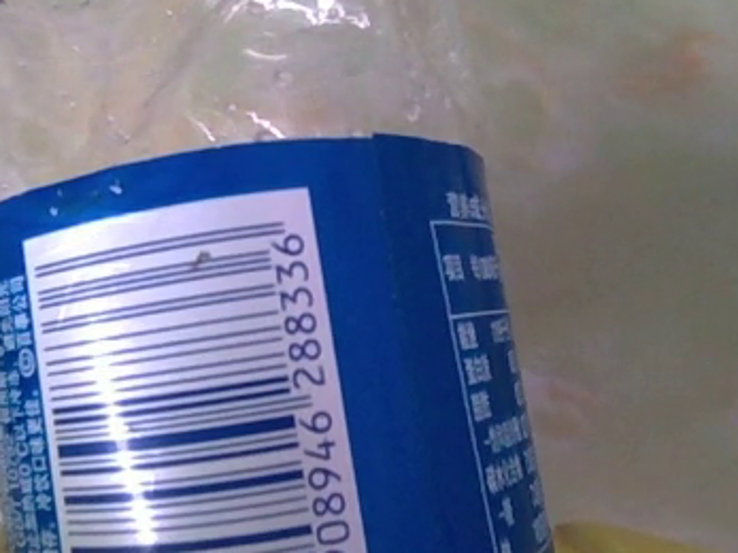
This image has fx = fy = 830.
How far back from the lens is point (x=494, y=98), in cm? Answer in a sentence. Measured from the camera, point (x=494, y=98) is 14.2 centimetres away.
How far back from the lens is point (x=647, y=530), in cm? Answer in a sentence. Measured from the camera, point (x=647, y=530) is 13.1 centimetres away.
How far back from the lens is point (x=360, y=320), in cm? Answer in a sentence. Measured from the camera, point (x=360, y=320) is 6.7 centimetres away.
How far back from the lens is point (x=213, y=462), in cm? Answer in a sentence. Measured from the camera, point (x=213, y=462) is 6.4 centimetres away.
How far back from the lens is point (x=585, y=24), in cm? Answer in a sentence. Measured from the camera, point (x=585, y=24) is 13.9 centimetres away.
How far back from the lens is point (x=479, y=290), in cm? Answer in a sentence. Measured from the camera, point (x=479, y=290) is 7.7 centimetres away.
